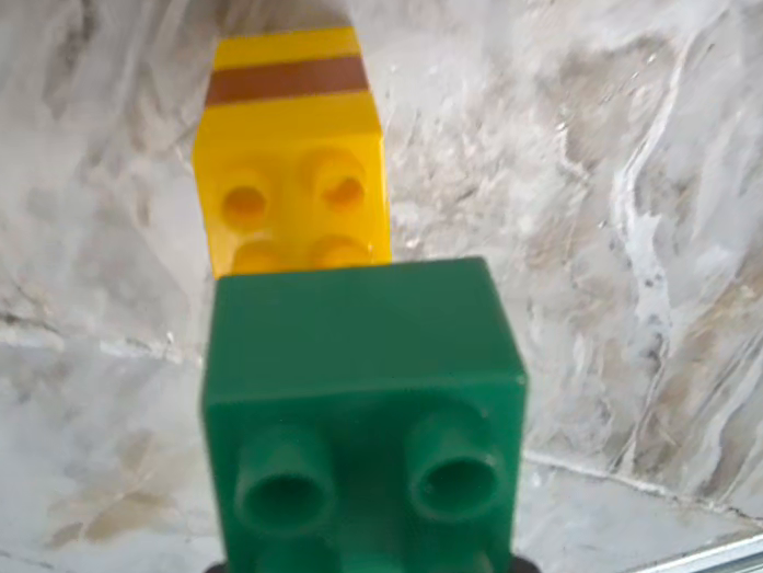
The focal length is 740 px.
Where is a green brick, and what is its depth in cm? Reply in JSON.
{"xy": [359, 369], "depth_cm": 7.1}
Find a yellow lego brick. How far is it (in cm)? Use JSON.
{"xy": [287, 137], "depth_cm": 12.3}
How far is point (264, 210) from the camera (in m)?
0.125
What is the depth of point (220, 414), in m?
0.069
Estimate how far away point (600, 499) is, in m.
0.255
